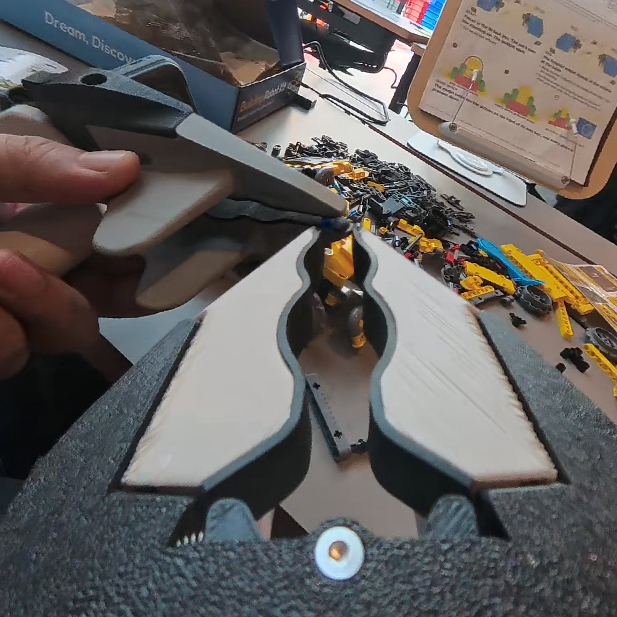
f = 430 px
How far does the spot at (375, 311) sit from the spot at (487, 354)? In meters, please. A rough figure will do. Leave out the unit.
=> 0.03
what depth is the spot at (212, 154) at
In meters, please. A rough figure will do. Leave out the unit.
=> 0.14
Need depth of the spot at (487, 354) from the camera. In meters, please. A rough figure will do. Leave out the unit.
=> 0.08
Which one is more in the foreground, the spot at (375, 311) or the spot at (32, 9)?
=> spot at (375, 311)
